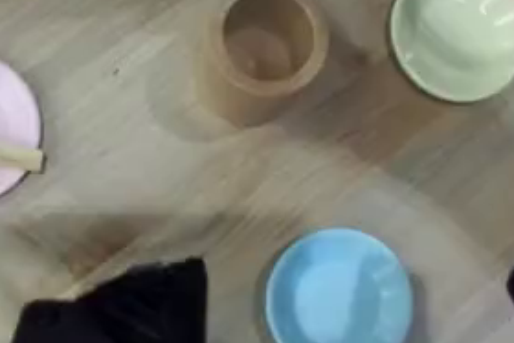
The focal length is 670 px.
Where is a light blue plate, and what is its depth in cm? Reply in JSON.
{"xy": [338, 298], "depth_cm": 35.8}
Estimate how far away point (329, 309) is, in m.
0.36
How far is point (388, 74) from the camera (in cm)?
37.7
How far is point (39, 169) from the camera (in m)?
0.34
